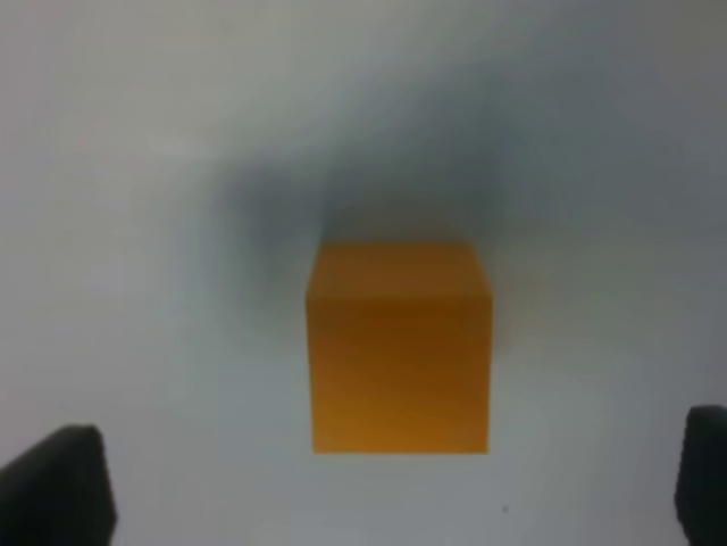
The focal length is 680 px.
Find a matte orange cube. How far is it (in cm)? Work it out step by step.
Pixel: (399, 347)
Endpoints: (308, 347), (491, 347)
Size in the image = 491 − 308 = 183 px
Real size ≈ 3.9 cm
Depth = focal length × real size / size in the image = 680 × 3.9 / 183 = 14.5 cm
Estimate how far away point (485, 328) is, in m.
0.145
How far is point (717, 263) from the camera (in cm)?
17.1
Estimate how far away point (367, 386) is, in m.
0.150
